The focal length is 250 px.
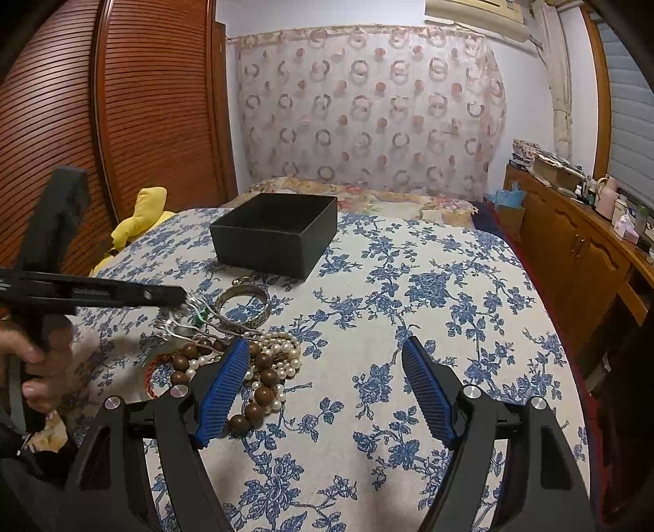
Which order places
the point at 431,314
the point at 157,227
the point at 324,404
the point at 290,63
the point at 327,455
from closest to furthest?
the point at 327,455 < the point at 324,404 < the point at 431,314 < the point at 157,227 < the point at 290,63

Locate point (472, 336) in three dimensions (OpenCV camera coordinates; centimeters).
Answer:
(13.7, 5.6, 20.2)

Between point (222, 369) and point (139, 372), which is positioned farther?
point (139, 372)

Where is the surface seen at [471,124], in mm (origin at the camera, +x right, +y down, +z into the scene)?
(1161, -1211, 1488)

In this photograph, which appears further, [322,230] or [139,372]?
[322,230]

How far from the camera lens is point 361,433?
0.143 meters

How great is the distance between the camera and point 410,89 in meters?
1.498

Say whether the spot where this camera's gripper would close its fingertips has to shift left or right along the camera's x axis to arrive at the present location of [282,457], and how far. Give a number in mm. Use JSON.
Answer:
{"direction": "left", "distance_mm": 29}

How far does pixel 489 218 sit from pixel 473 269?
42.25 inches

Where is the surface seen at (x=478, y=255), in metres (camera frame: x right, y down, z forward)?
(0.222, -0.031, 0.316)

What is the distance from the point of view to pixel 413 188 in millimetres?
1986

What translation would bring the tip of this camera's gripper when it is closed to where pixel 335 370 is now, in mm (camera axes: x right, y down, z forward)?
(6, 37, 57)

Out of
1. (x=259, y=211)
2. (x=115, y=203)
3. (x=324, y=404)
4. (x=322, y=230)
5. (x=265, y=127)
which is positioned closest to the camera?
(x=324, y=404)

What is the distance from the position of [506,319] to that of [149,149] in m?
1.225

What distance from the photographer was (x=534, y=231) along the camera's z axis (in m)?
1.242

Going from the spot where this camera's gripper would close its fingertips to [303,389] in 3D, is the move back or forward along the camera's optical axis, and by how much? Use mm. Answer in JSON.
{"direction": "forward", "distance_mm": 44}

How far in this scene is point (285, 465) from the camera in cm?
12.5

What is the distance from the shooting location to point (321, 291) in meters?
0.265

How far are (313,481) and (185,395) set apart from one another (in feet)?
0.357

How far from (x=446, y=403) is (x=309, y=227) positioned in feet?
0.740

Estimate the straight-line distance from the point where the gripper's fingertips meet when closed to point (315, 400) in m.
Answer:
0.065

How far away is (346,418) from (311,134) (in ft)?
7.215

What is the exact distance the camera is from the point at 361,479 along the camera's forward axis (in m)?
0.116

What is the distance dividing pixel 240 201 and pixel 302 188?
376 mm

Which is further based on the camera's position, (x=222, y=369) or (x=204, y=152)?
(x=204, y=152)

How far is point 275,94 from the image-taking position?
5.722 feet

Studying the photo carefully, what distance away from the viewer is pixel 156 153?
808 millimetres
